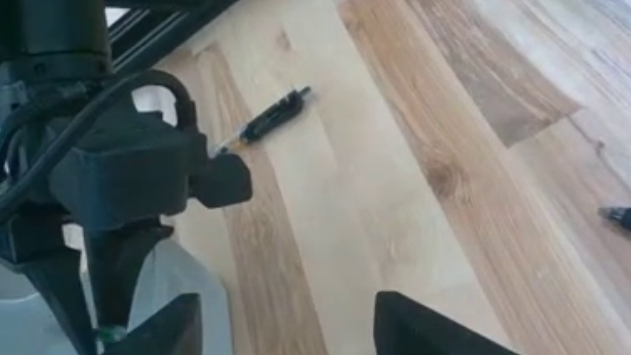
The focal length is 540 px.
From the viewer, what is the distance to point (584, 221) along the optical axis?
271 mm

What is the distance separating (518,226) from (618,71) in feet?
0.313

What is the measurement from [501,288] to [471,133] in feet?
0.308

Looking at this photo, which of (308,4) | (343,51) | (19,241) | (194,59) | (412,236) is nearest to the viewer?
(19,241)

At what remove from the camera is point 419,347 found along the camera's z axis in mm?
86

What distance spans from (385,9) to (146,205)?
0.886 feet

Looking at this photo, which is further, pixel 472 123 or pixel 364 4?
pixel 364 4

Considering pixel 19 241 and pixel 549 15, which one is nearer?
pixel 19 241

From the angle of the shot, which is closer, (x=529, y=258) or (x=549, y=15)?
(x=529, y=258)

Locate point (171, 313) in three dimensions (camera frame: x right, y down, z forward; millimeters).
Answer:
(-25, 23, 90)

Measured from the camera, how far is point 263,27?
474 mm

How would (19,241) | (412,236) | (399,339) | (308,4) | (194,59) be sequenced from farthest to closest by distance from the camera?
(194,59) → (308,4) → (412,236) → (19,241) → (399,339)

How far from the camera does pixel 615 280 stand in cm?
25.2

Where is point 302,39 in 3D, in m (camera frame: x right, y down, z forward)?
(-0.012, -0.108, 0.440)

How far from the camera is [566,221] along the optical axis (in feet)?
0.901

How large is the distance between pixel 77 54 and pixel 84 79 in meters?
0.011

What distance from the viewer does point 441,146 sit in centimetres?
32.9

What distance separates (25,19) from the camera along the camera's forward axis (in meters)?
0.220

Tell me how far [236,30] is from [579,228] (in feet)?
1.088

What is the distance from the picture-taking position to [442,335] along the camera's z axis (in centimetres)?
8.5

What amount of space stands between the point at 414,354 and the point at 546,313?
0.194 meters

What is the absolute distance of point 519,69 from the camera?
0.331 m

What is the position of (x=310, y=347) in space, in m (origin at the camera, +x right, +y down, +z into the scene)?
(-0.003, 0.096, 0.303)
